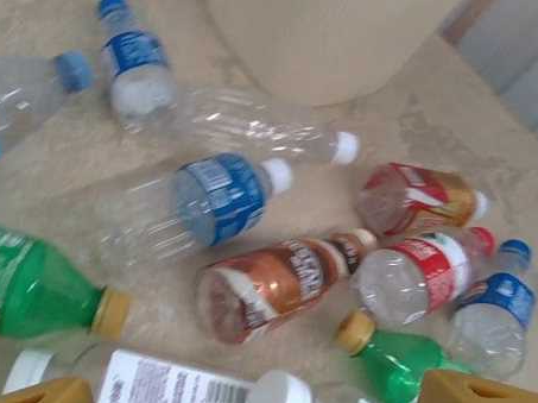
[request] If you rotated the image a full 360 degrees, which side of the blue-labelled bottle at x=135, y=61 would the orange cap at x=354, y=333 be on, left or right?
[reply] Right.
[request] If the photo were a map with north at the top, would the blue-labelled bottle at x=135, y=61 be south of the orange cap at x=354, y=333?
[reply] No.
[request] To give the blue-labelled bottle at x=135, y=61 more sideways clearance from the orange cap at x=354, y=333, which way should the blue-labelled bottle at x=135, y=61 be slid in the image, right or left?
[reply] Left.
